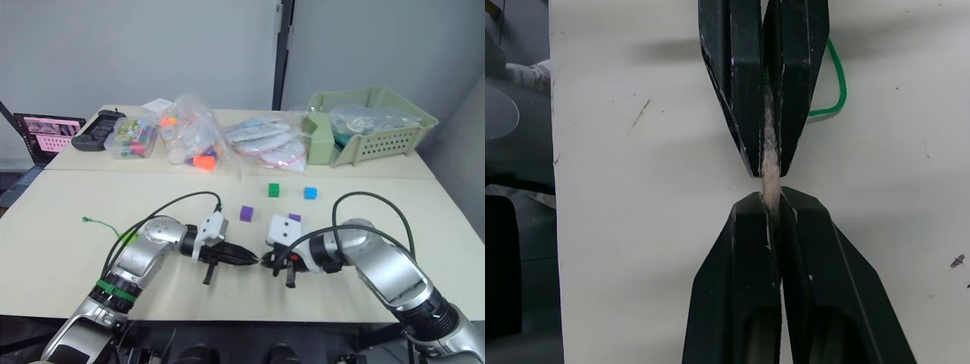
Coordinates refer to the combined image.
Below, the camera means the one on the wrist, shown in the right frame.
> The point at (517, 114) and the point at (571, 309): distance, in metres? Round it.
Roughly 0.24 m.
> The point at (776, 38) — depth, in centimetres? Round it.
Roughly 9 cm.
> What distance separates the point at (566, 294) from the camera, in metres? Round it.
Close to 0.14 m.
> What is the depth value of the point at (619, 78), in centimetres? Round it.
Depth: 17 cm.
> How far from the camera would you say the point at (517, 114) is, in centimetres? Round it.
It's roughly 32 cm from the lens.
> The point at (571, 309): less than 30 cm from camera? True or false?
True.
